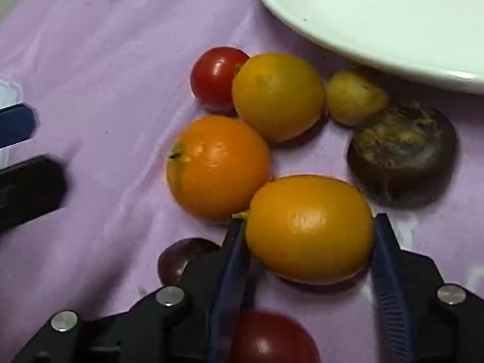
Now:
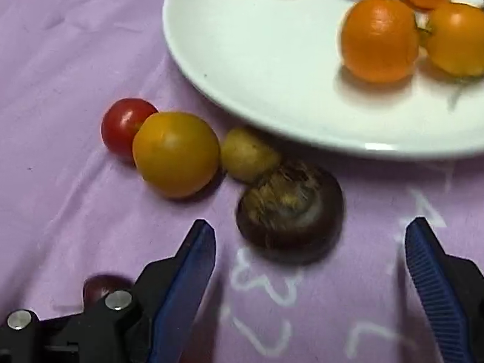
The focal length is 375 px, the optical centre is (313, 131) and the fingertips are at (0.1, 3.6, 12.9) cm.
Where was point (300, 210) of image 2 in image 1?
[419, 147]
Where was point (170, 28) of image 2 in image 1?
out of view
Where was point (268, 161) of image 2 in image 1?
[377, 102]
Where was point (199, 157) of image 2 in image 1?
[305, 99]
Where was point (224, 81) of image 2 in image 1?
[325, 24]
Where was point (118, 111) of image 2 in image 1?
[209, 61]
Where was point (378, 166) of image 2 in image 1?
out of view
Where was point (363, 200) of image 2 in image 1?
[474, 141]
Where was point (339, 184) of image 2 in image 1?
[452, 123]
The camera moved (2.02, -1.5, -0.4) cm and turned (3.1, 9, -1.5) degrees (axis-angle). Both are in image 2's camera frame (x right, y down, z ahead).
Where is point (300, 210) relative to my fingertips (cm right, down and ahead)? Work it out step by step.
In image 1: (419, 147)
Lens distortion: small
Corrected for the turn = (419, 147) rotated by (-3.1, -9, 1.5) degrees = (357, 169)
Shift in x = 357 - 300 = 57 px
Pixels from centre = 357 - 313 = 44 px
Depth = (focal length * move right - pixels from centre * move ahead) / shift = (375 * 2.02 - 44 * (-0.4)) / 57 = (757.5 - (-17.6)) / 57 = 775.1 / 57 = 13.6 cm
Right of the camera = (x - centre x) * depth / focal length = (300 - 313) * 13.6 / 375 = -0.5 cm
Down from the camera = (y - centre y) * depth / focal length = (210 - 131) * 13.6 / 375 = 2.9 cm
From the fingertips = (right, down, depth) - fingertips = (-0.5, 2.9, 13.6) - (0.1, 3.6, 12.9) = (-0.6, -0.7, 0.7) cm
Between the fingers? maybe
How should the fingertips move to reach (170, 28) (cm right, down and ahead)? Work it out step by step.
In image 1: out of view, so can't triangulate
Depth ≈ 17.6 cm
Right of the camera ≈ -7.3 cm
Down from the camera ≈ -5.3 cm
From the fingertips = (right, down, depth) - fingertips = (-7.3, -5.3, 17.6) - (0.1, 3.6, 12.9) = (-7.4, -8.9, 4.7) cm
Between the fingers? no
